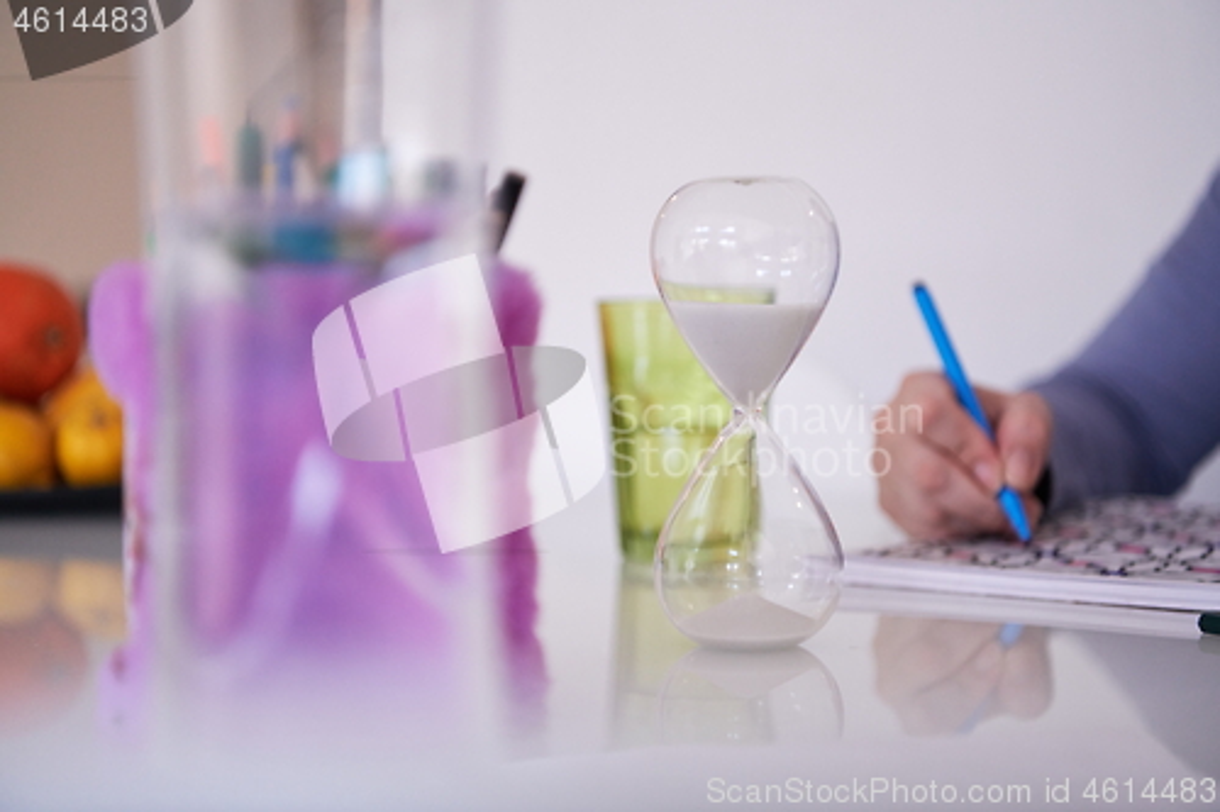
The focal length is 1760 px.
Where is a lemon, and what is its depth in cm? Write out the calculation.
Position in the image: (91, 445)
Edges: (84, 486), (96, 401)
Apparent size = √((96 - 84)² + (486 - 401)²) = 86 px
Actual size ≈ 4.6 cm
Distance from the camera = focal length × actual size / apparent size = 1760 × 4.6 / 86 = 94.1 cm
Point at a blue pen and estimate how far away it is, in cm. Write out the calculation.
Position in the image: (969, 401)
Edges: (918, 284), (1028, 540)
Apparent size = √((1028 - 918)² + (540 - 284)²) = 279 px
Actual size ≈ 12.8 cm
Distance from the camera = focal length × actual size / apparent size = 1760 × 12.8 / 279 = 80.7 cm
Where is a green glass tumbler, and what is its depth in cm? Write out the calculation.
Position in the image: (657, 420)
Edges: (645, 301), (650, 562)
Apparent size = √((650 - 645)² + (562 - 301)²) = 261 px
Actual size ≈ 11.8 cm
Distance from the camera = focal length × actual size / apparent size = 1760 × 11.8 / 261 = 79.6 cm
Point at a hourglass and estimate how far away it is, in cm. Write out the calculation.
Position in the image: (745, 476)
Edges: (745, 179), (750, 647)
Apparent size = √((750 - 745)² + (647 - 179)²) = 468 px
Actual size ≈ 17.1 cm
Distance from the camera = focal length × actual size / apparent size = 1760 × 17.1 / 468 = 64.3 cm
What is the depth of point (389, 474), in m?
0.730
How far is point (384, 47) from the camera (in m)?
0.718
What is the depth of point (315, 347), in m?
0.719
